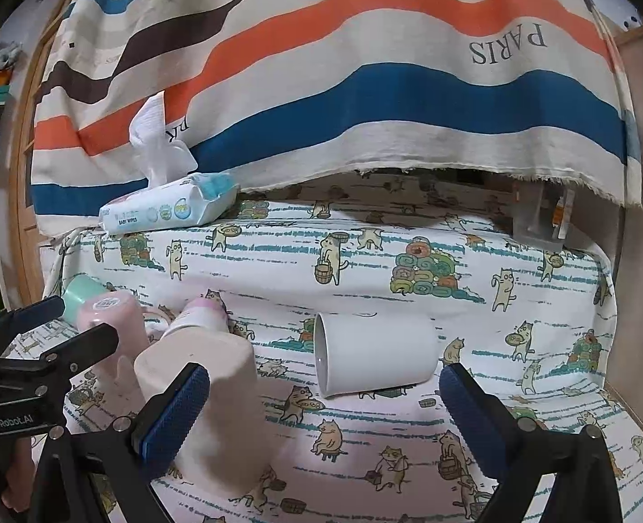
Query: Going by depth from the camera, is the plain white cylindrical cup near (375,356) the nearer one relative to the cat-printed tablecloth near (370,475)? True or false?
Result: false
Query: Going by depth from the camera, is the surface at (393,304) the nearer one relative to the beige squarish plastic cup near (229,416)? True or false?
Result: false
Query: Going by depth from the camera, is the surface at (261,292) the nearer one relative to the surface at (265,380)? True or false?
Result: false
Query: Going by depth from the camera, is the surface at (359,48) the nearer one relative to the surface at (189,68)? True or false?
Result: true
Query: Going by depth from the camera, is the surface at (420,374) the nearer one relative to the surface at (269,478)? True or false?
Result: false
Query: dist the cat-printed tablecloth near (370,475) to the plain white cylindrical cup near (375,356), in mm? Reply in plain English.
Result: It comes to 101 mm.
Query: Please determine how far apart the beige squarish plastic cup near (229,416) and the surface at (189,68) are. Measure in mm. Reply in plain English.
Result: 481 mm
